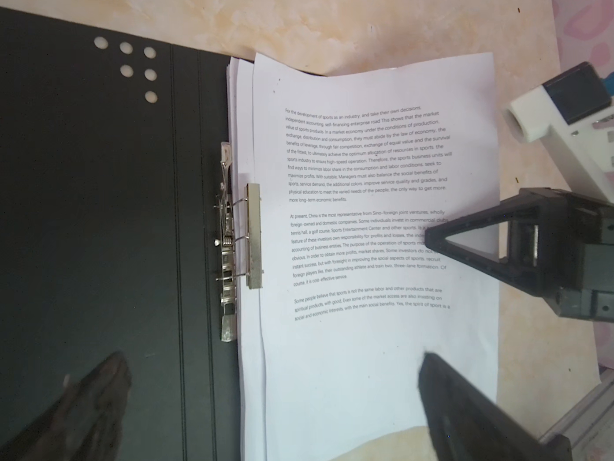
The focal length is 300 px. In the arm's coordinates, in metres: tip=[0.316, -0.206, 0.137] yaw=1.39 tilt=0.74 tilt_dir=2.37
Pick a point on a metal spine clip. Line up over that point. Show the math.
Metal spine clip: at (225, 242)
Going straight down, the gripper lands at: (185, 302)
Gap right in the image ≈ 0.026 m
Gap up in the image ≈ 0.038 m
Image right, in the arm's axes = (cos(yaw), sin(yaw)) = (cos(1.39), sin(1.39)) = (0.180, 0.984)
Image up, in the arm's axes = (-sin(yaw), cos(yaw)) = (-0.984, 0.180)
Move = gap right × image right + gap up × image up = 0.026 × (0.180, 0.984) + 0.038 × (-0.984, 0.180) = (-0.033, 0.032) m
Target = tip + move = (0.316, -0.206) + (-0.033, 0.032) = (0.283, -0.174) m
Length of the move = √((-0.033)² + 0.032²) = 0.046 m
Lined up already (within 0.02 m)? 0.046 ≥ 0.02, so no
